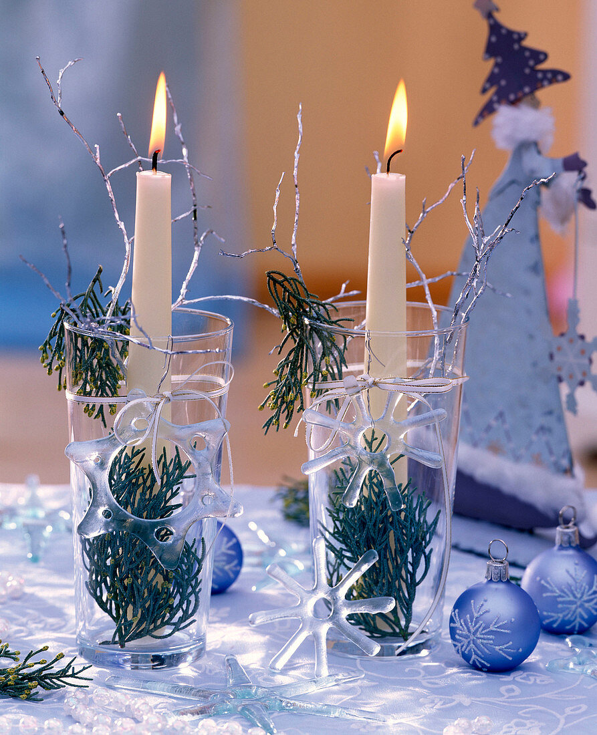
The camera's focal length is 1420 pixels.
From the viewpoint of this photo, the clear drinking glass located at [118, 556] is 0.603 m away.
In this image, the depth of the glass star ornament located at [154, 528] is roughly 0.590 m.
The burning candle located at [387, 278] lies at roughly 0.627 m from the camera.
Measured from the camera, the juniper sprig located at [388, 542] is 0.623 m away.
Measured from the camera, the clear glass star on tablecloth located at [329, 609] is 0.630 m away.
Going straight from the clear drinking glass located at [118, 556] to the clear glass star on tablecloth located at [329, 609] covers 0.098 m.
From the lens, the snowflake ornament on table located at [250, 697] is about 0.582 m away.
Looking at point [545, 532] and point [405, 388], what sits nearer the lens is point [405, 388].
